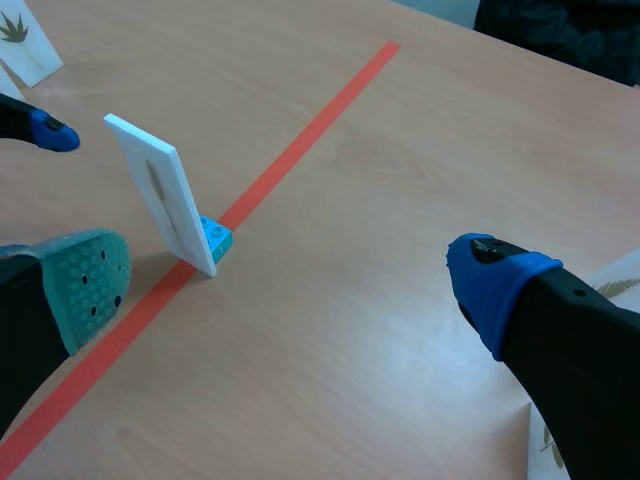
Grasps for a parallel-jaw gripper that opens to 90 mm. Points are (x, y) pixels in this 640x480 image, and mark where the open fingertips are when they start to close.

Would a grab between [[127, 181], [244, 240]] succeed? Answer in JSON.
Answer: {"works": false, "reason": "slips"}

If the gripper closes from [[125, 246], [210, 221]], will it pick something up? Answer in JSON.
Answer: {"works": false, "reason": "misses"}

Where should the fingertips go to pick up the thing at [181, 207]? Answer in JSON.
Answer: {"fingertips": [[131, 202], [179, 140]]}

